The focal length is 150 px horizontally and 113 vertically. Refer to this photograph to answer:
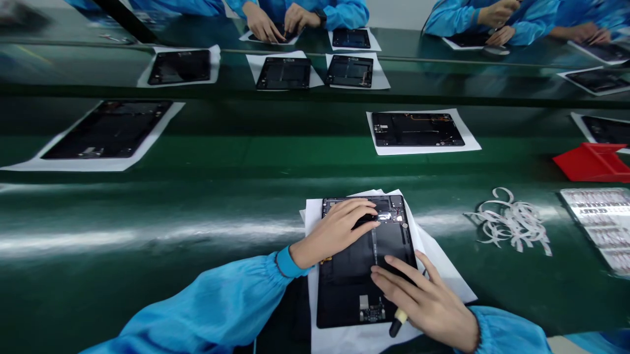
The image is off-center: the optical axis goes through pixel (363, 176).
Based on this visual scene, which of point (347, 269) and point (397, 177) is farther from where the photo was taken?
point (397, 177)

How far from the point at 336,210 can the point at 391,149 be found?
0.237m

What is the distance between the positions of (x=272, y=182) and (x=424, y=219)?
32.4cm

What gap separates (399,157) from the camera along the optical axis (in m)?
0.373

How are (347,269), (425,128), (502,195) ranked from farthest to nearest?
(425,128), (502,195), (347,269)

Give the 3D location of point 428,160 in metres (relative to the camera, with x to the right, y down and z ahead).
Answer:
(0.159, -0.052, 0.377)

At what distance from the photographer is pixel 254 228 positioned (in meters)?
0.276

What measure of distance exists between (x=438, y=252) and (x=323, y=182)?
0.897 feet

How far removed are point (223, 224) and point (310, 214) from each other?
0.158 metres

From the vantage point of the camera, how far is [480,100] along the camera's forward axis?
1.044 metres

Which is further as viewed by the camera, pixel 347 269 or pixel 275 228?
pixel 275 228

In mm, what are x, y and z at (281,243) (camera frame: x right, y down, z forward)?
(-144, 156, 269)

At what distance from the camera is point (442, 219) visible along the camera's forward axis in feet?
1.001

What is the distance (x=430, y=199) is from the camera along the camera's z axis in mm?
323

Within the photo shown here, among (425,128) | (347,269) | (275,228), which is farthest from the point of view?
(425,128)

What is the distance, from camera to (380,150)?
37.9 cm

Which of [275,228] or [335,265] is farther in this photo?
[275,228]

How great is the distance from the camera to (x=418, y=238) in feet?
0.896

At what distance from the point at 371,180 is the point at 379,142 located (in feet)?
0.464

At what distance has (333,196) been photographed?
311mm

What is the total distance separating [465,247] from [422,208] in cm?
11.3

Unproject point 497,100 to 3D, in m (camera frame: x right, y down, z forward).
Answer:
(0.920, -0.691, 1.053)

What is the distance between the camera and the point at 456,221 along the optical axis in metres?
0.307
